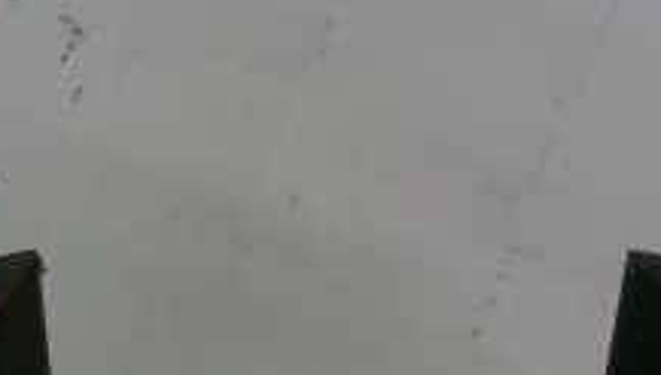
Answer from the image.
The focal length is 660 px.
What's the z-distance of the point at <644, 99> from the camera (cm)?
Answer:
Approx. 21.6 cm.
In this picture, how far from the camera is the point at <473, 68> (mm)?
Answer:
Approx. 216 mm.
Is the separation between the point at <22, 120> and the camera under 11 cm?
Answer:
No.
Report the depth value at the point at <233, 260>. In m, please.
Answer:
Approx. 0.219 m.
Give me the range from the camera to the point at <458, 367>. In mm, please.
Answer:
Approx. 220 mm.
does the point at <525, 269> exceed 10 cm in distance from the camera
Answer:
Yes.
